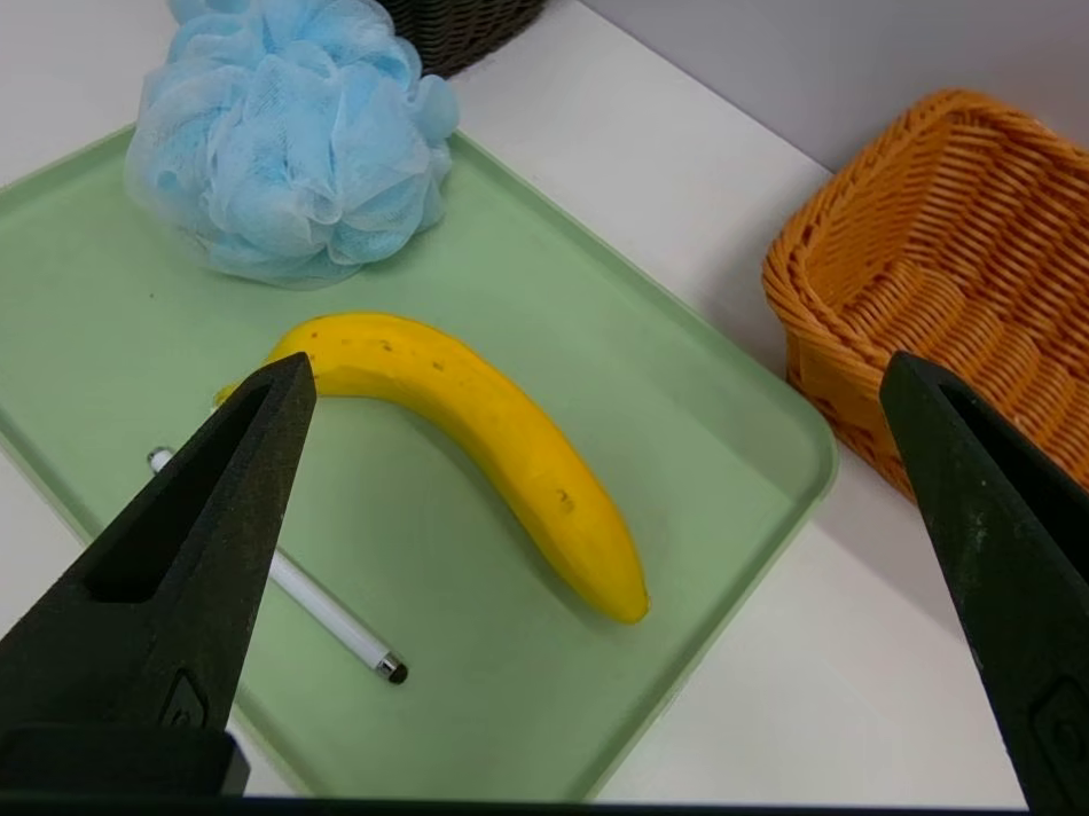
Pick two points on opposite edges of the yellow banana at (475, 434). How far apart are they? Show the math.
True size ≈ 16.3 cm
Edge pixels: (319, 318), (637, 556)
Size in pixels = √((637 - 319)² + (556 - 318)²) = 397 px
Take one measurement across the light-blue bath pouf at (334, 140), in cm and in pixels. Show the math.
True size ≈ 12.9 cm
Edge pixels: (140, 109), (450, 160)
Size in pixels = √((450 - 140)² + (160 - 109)²) = 314 px
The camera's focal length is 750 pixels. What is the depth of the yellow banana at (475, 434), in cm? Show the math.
Distance = focal length · true size / size in pixels = 750 · 16.3 / 397 = 30.8 cm
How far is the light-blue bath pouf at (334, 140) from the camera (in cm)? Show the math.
Distance = focal length · true size / size in pixels = 750 · 12.9 / 314 = 30.8 cm
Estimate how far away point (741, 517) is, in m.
0.33
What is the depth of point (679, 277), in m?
0.40
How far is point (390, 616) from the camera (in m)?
0.29
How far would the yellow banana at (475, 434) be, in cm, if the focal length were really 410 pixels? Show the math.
Distance = focal length · true size / size in pixels = 410 · 16.3 / 397 = 16.8 cm
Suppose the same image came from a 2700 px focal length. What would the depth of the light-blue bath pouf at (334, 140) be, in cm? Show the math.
Distance = focal length · true size / size in pixels = 2700 · 12.9 / 314 = 110.9 cm
